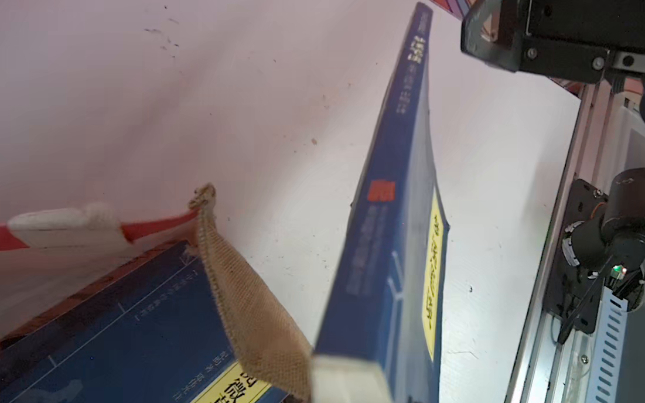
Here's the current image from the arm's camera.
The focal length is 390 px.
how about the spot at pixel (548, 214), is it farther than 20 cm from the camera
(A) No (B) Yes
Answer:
(B)
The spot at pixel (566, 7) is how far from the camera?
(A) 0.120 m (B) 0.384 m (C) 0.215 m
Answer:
(C)
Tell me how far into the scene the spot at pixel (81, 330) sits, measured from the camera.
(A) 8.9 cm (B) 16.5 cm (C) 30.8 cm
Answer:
(C)
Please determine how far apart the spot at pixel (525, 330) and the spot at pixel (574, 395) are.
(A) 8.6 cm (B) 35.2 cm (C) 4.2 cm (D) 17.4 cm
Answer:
(A)
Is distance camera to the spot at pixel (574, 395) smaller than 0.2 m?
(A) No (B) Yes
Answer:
(A)
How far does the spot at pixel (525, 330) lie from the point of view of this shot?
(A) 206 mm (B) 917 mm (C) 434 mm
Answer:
(C)
